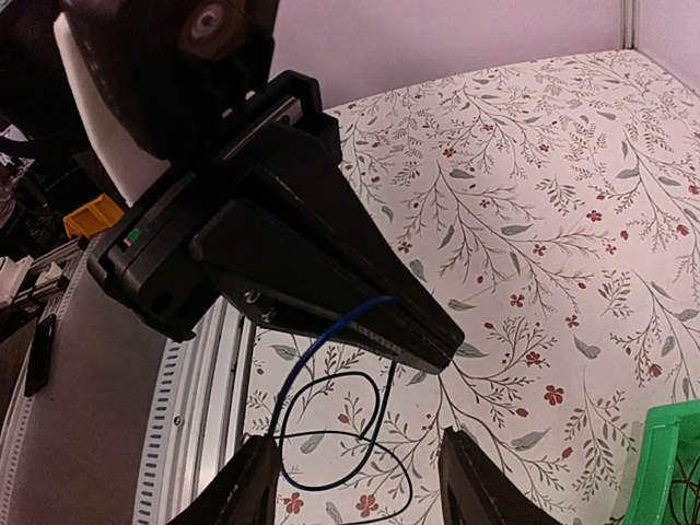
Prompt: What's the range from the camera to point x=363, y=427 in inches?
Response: 11.3

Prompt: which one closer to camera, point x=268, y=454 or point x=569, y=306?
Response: point x=268, y=454

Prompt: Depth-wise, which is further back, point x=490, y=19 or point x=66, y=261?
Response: point x=66, y=261

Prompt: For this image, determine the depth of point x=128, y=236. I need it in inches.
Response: 3.7

